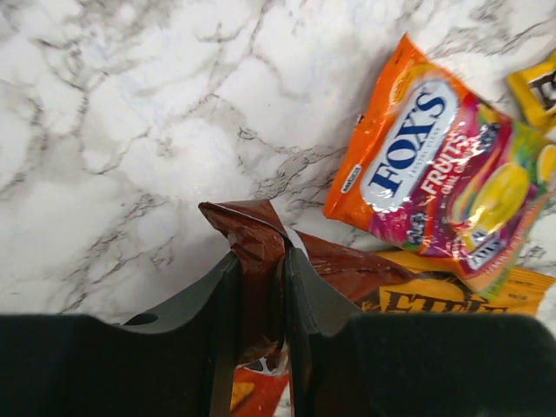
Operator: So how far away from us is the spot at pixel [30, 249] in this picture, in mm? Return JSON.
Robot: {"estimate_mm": 262}
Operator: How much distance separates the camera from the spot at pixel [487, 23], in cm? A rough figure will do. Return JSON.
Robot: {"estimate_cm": 25}
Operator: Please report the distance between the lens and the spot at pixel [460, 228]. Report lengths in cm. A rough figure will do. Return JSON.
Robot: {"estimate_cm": 24}
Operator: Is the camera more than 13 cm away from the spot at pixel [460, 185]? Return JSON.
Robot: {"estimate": true}
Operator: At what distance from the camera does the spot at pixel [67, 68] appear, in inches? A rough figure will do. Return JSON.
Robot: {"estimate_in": 10}
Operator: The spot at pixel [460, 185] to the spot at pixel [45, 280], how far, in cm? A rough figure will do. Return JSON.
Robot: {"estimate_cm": 32}
